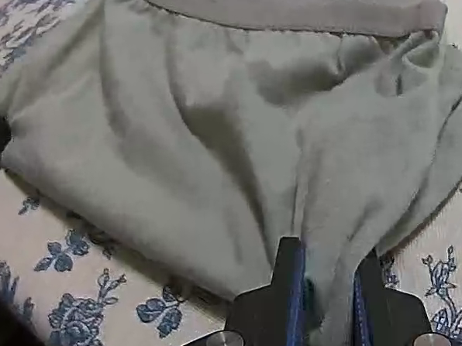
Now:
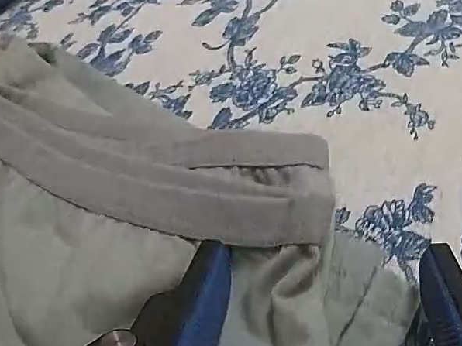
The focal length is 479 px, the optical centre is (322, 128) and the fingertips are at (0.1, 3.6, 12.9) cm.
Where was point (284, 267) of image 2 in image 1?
[411, 45]
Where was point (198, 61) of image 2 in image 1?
out of view
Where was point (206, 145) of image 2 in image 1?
out of view
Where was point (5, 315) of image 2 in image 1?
[175, 113]
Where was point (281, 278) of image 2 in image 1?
[409, 51]
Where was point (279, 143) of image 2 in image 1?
out of view
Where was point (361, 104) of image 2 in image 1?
out of view
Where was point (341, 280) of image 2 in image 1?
[452, 72]
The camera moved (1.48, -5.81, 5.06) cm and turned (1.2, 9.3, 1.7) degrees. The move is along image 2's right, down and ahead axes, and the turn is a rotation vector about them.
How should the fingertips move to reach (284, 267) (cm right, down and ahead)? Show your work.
Match in image 1: (411, 45)
Lens distortion: small
Corrected for the turn = (411, 45) rotated by (-1.2, -9.3, -1.7) degrees = (330, 55)
Disparity in y = 55 − 267 = -212 px
Pixels from centre = 55 − 128 = -73 px
Depth = (focal length × move down − pixels from centre × move ahead) ÷ disparity = (479 × (-5.81) − (-73) × 5.06) ÷ (-212) = (-2782.99 − (-369.38)) ÷ (-212) = -2413.61 ÷ (-212) = 11.4 cm
Right of the camera = (x − centre x) × depth ÷ focal length = (284 − 322) × 11.4 ÷ 479 = -0.9 cm
Down from the camera = (y − centre y) × depth ÷ focal length = (267 − 128) × 11.4 ÷ 479 = 3.3 cm
From the fingertips = (right, down, depth) − fingertips = (-0.9, 3.3, 11.4) − (0.1, 3.6, 12.9) = (-1.0, -0.3, -1.5) cm
Would the fingertips close on that exact spot? yes
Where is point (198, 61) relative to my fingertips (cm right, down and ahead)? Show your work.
Match in image 1: out of view, so can't triangulate
Depth by eye ≈ 20.9 cm
Right of the camera ≈ -5.6 cm
Down from the camera ≈ -3.0 cm
From the fingertips = (right, down, depth) − fingertips = (-5.6, -3.0, 20.9) − (0.1, 3.6, 12.9) = (-5.7, -6.6, 8.0) cm
Would the fingertips close on that exact spot? no
